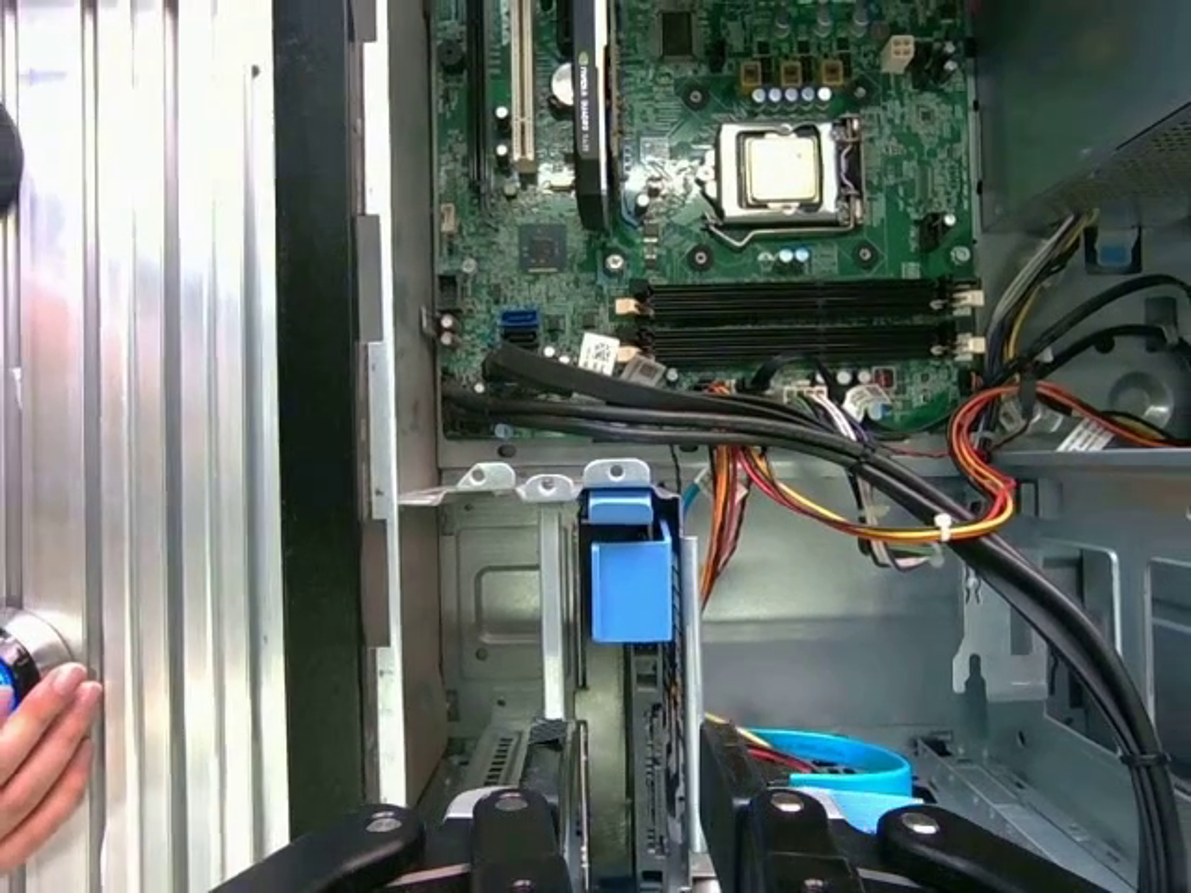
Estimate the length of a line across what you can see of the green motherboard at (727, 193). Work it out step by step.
Physical size ≈ 24.3 cm
Endpoints: (438, 193), (972, 193)
Size in pixels = 972 - 438 = 534 px
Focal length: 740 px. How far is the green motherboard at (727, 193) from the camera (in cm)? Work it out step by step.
Distance from the camera = focal length × physical size / size in pixels = 740 × 24.3 / 534 = 33.7 cm
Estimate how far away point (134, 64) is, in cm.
35.3
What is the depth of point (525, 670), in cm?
34.4
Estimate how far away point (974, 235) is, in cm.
34.1
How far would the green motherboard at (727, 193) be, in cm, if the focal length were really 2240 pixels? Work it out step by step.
Distance from the camera = focal length × physical size / size in pixels = 2240 × 24.3 / 534 = 101.9 cm
